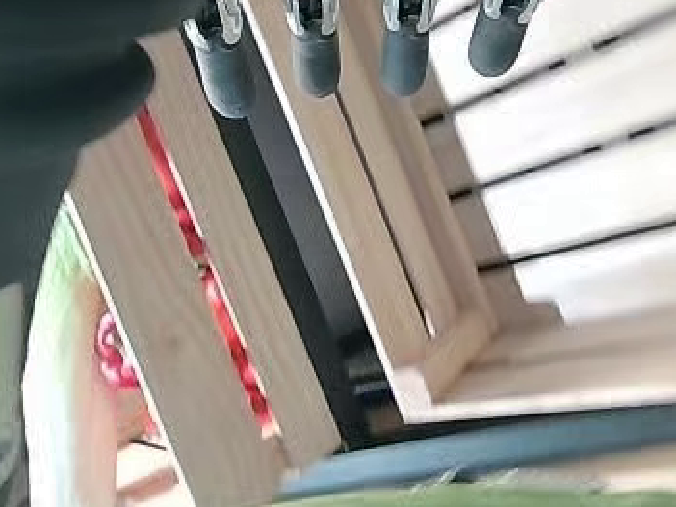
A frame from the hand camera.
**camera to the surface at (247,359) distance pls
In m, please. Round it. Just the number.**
0.47

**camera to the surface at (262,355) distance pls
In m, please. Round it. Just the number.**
0.47

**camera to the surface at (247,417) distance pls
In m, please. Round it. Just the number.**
0.45

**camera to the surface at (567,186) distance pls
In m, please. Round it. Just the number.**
0.52

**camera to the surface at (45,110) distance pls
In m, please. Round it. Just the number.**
0.06

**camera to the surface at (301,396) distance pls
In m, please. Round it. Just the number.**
0.48

